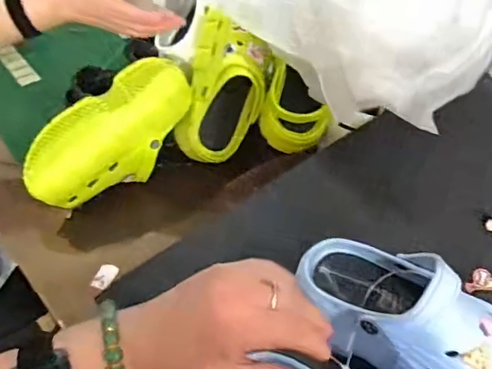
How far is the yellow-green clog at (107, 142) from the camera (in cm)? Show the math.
Opposite edges: (29, 195), (189, 82)
Actual span ≈ 29.0 cm
Span in the image = √((189 - 29)² + (195 - 82)²) = 196 px
Focal length ≈ 500 px
Distance from the camera = focal length · actual span / span in the image = 500 · 29.0 / 196 = 74.0 cm
